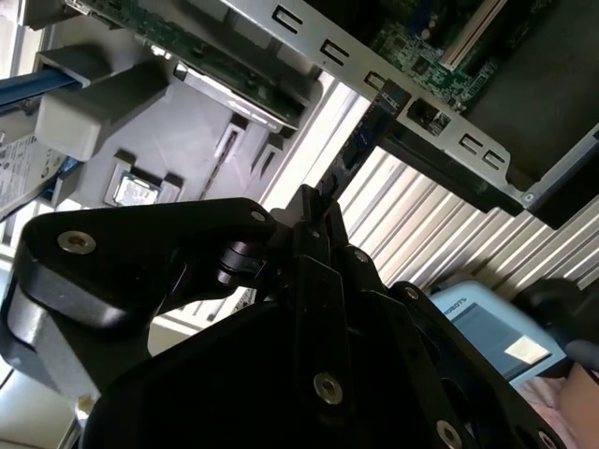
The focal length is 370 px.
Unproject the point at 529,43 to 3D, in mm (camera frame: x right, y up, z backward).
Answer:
(177, 138, -281)

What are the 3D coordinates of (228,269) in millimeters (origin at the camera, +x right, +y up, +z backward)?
(-19, -13, -103)

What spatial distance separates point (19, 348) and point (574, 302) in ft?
1.802

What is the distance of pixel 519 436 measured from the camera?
0.258 feet

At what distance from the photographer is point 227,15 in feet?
0.945

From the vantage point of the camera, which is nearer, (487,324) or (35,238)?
(35,238)

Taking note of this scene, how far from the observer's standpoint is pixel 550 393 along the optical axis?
0.738 metres

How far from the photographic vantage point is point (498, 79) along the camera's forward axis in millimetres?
296

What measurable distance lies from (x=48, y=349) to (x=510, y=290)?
489mm

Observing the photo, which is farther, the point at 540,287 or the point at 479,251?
the point at 540,287

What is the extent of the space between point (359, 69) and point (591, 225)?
394 mm

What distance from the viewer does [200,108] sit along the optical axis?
31.7 cm

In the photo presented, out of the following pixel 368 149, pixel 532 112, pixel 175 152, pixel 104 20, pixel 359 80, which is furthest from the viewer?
pixel 175 152

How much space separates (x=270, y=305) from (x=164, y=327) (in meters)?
0.429

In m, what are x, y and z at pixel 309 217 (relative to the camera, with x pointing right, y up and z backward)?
(0.004, 0.002, -0.130)

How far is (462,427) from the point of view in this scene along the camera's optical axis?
6.6cm

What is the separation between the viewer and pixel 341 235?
134mm

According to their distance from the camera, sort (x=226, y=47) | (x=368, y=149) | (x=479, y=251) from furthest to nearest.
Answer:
(x=479, y=251) → (x=226, y=47) → (x=368, y=149)

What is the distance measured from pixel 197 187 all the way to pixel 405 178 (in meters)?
0.204

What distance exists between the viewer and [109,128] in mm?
207

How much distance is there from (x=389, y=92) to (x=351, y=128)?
0.217 meters

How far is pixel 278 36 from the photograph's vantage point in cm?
14.4

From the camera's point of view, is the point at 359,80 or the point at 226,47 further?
the point at 226,47
